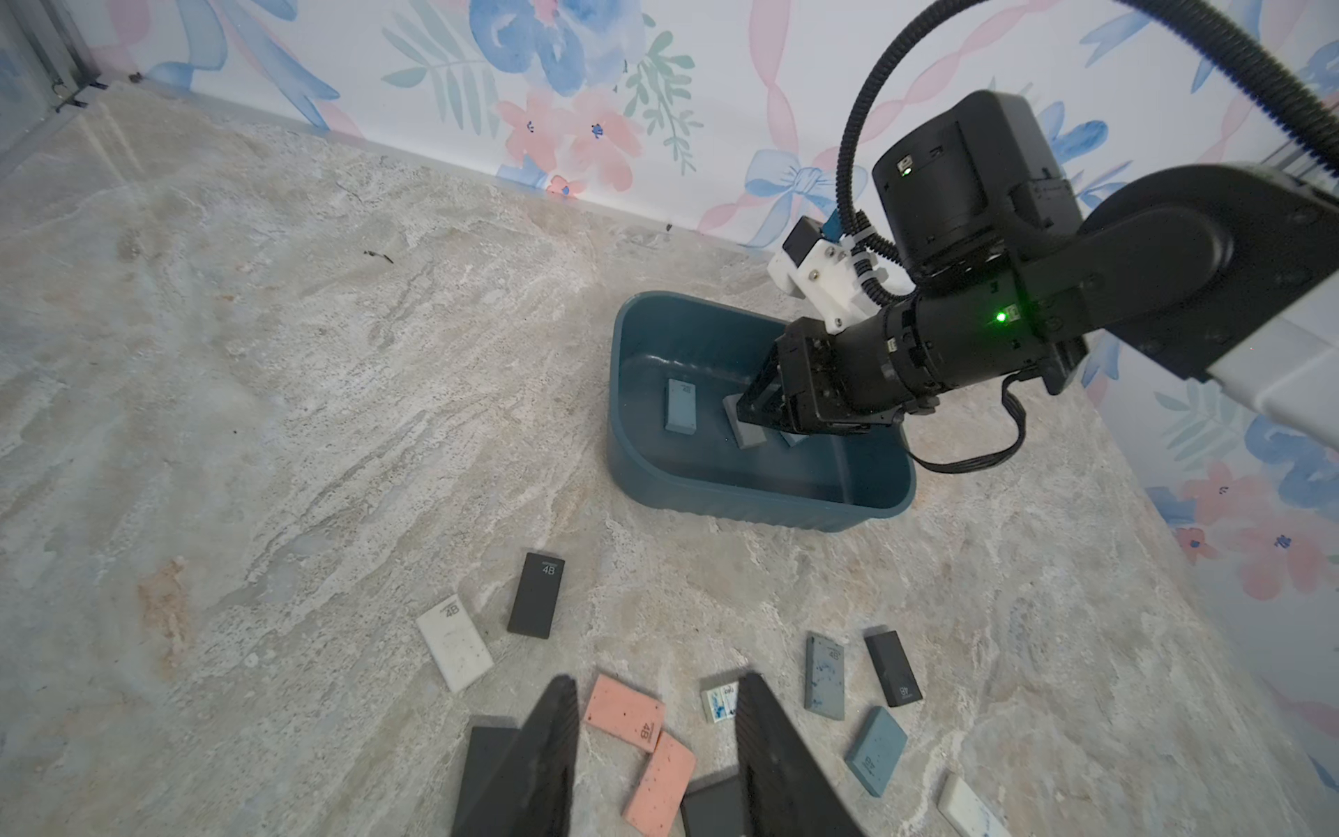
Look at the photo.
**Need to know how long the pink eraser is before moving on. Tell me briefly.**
Around 4.5 cm long.

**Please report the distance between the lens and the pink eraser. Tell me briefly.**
Depth: 26.9 cm.

